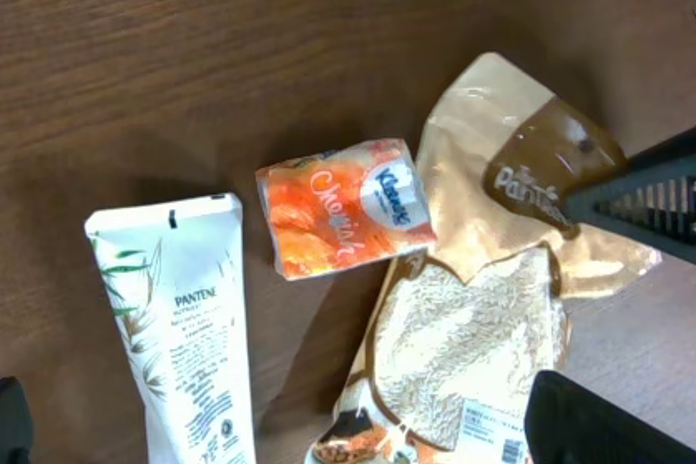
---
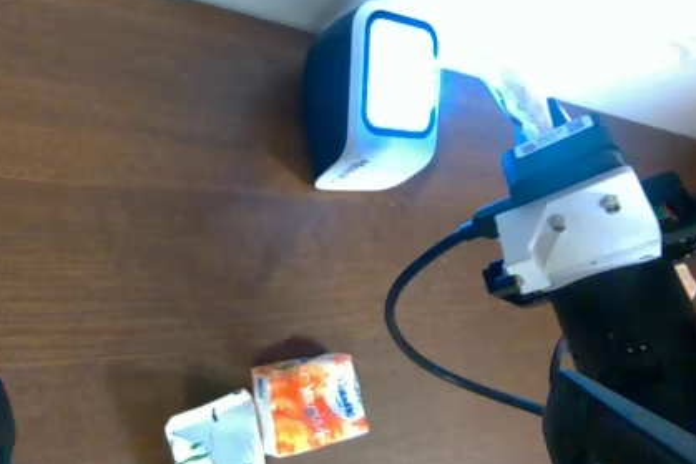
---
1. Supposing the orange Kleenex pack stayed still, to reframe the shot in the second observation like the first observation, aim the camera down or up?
down
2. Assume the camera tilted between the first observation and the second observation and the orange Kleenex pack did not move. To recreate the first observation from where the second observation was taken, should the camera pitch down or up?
down
